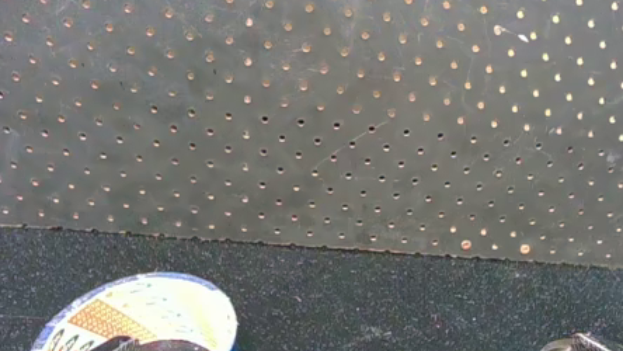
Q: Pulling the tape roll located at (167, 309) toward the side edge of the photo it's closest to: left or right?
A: left
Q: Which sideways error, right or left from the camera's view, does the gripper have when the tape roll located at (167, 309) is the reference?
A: right
